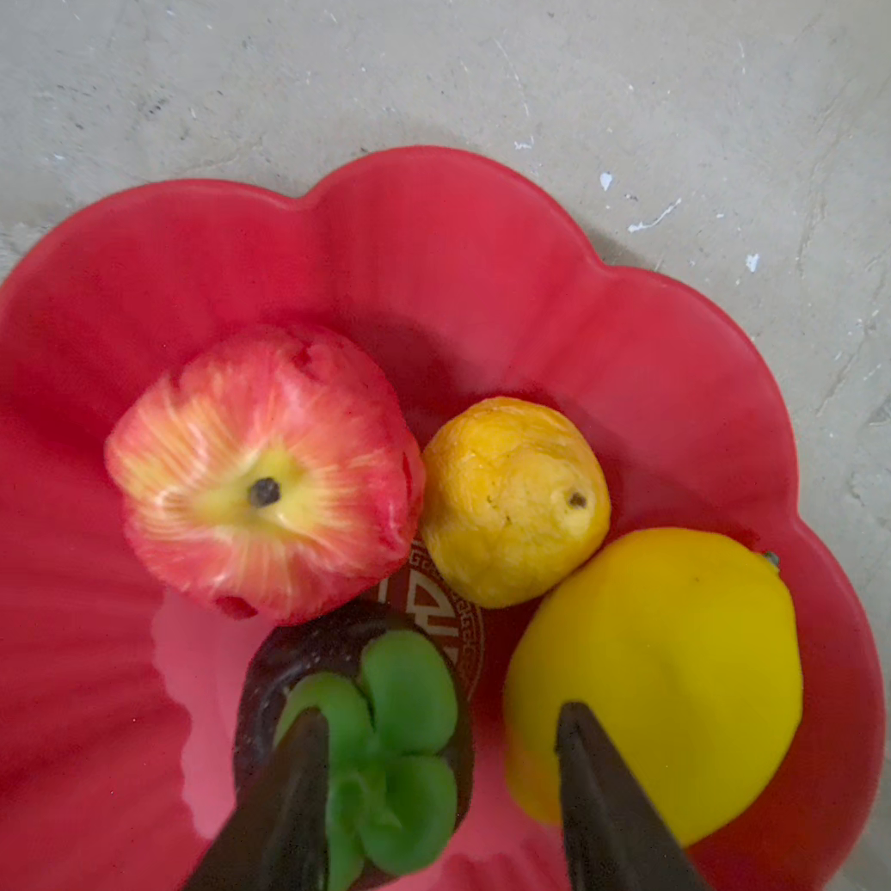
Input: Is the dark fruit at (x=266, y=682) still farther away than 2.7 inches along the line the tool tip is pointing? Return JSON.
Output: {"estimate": false}
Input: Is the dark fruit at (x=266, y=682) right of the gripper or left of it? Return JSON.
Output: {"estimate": "left"}
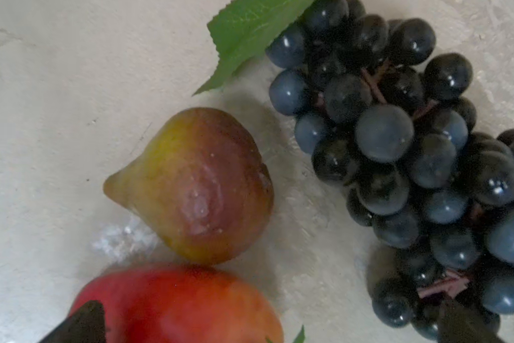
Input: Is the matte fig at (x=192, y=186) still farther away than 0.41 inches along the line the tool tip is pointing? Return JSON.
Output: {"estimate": true}
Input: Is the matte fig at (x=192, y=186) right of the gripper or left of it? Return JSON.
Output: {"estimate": "left"}
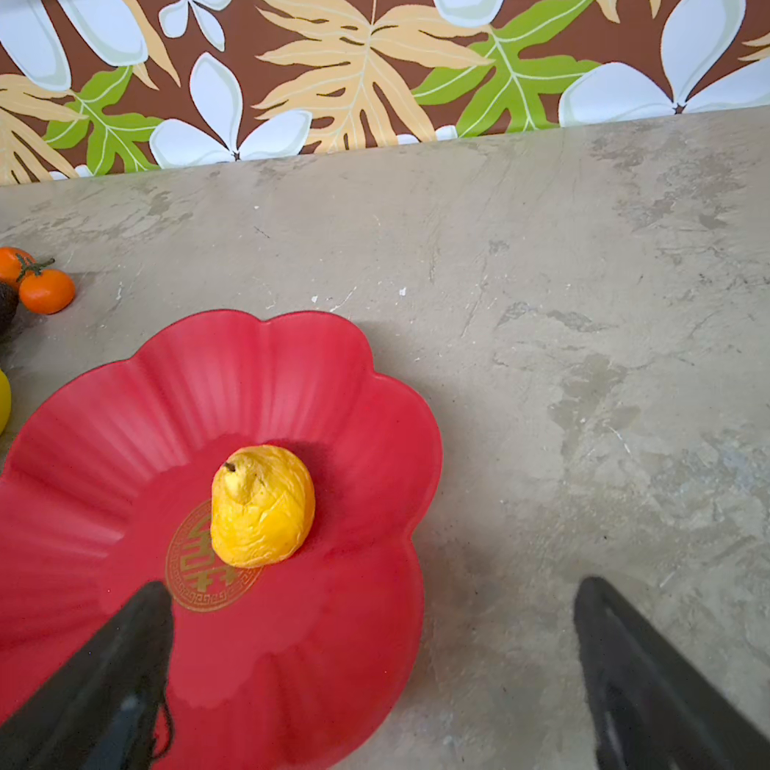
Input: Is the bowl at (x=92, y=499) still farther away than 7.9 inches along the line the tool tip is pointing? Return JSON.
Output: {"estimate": false}
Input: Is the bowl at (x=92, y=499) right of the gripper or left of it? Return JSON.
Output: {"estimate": "left"}
